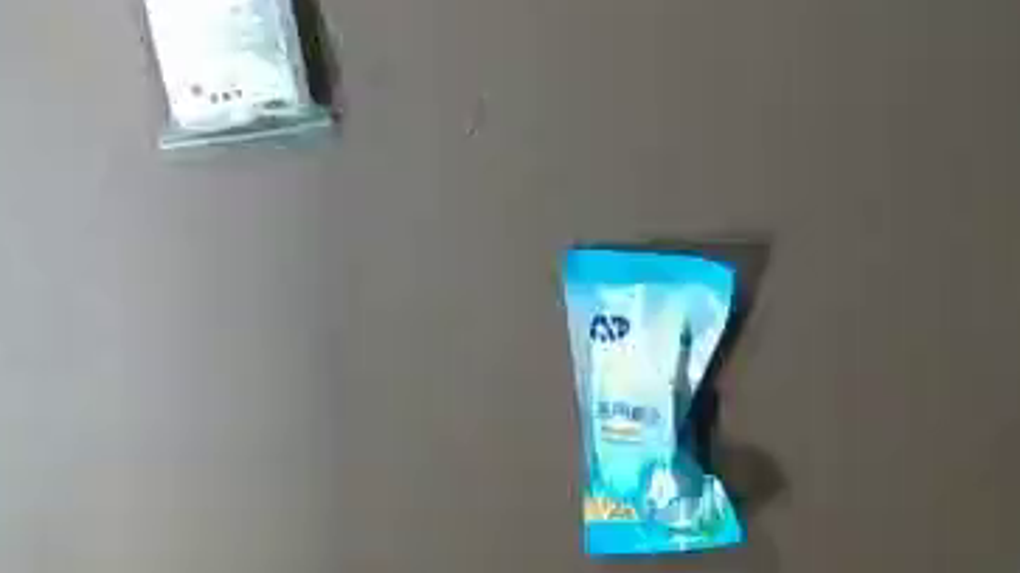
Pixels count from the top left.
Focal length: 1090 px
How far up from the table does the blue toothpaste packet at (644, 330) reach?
About 2.9 centimetres.
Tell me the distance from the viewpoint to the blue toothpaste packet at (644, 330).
About 59.2 centimetres.
